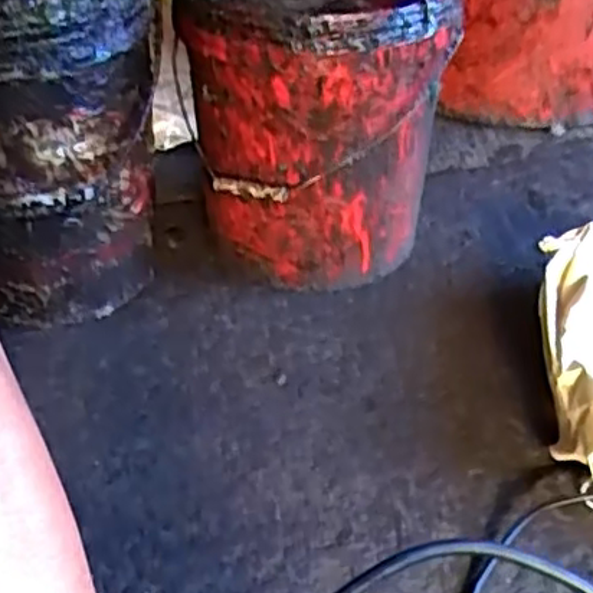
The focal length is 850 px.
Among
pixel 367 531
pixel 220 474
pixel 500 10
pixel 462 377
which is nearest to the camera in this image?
pixel 367 531

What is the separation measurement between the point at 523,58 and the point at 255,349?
0.678 metres

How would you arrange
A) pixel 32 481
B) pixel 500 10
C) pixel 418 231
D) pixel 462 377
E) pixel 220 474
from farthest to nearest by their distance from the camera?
1. pixel 500 10
2. pixel 418 231
3. pixel 462 377
4. pixel 220 474
5. pixel 32 481

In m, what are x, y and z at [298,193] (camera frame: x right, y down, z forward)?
(0.002, -0.110, 0.923)

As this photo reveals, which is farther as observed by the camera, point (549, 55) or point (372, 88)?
point (549, 55)

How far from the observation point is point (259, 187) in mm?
965

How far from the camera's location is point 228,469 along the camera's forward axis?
33.10 inches

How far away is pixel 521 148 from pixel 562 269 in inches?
15.49

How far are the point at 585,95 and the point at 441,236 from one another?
0.412m

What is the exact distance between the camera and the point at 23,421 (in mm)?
255

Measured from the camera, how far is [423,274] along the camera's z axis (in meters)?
1.117

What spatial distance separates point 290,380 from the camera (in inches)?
36.13

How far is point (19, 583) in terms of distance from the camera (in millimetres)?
235

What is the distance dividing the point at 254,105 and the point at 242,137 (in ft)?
0.121

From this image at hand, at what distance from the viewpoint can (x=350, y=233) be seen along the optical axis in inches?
39.16

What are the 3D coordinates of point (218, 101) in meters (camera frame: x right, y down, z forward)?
(-0.086, -0.212, 0.940)

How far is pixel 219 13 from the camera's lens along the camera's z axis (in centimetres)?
85.6

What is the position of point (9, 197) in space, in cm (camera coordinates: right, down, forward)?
(-29.0, -9.9, 86.1)

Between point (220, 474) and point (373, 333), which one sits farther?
point (373, 333)

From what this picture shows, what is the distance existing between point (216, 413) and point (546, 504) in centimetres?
34.4

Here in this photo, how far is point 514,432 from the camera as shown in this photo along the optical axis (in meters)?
0.862

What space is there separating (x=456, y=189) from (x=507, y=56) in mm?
237

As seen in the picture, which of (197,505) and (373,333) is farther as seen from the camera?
(373,333)
